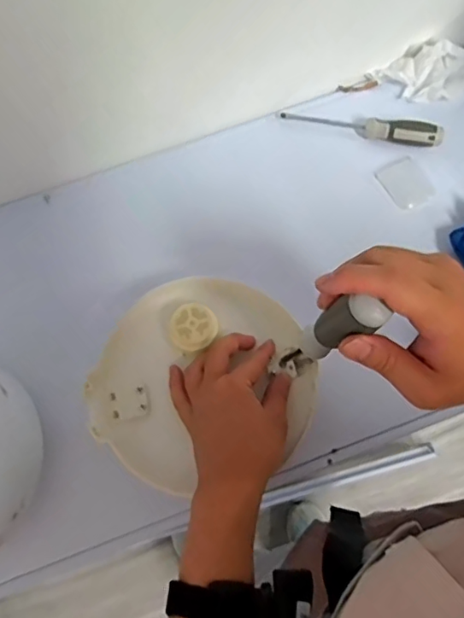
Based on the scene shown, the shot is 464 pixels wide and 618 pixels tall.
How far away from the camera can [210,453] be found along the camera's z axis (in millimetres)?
439

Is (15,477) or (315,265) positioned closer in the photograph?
(15,477)

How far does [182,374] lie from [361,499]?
112.0 cm

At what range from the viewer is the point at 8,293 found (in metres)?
0.587

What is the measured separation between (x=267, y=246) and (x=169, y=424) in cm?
22.9

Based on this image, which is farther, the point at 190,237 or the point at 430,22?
the point at 430,22

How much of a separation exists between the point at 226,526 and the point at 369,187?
0.416 m

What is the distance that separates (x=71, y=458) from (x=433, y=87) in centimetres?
59.9

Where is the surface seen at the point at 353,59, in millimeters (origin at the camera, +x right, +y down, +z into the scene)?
(163, -337, 723)

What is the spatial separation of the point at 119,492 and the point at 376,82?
0.573m

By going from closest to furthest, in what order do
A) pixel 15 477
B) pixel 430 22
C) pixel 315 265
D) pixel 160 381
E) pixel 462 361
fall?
pixel 462 361
pixel 15 477
pixel 160 381
pixel 315 265
pixel 430 22

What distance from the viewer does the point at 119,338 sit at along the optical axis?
540 millimetres

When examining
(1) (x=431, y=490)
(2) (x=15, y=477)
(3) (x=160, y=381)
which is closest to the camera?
(2) (x=15, y=477)

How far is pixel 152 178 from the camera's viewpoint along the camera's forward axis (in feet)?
2.039

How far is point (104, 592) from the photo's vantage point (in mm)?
1424

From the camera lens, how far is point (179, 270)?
1.968ft

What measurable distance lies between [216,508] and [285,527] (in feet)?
3.593

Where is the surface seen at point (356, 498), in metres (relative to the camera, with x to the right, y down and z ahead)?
(0.336, 0.511, 1.463)

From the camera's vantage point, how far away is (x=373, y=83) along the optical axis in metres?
0.675

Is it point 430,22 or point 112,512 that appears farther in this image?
point 430,22

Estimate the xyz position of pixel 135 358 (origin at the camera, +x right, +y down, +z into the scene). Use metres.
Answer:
(-0.097, 0.049, 0.532)

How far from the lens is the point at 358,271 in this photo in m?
0.312

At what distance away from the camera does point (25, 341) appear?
1.832 ft
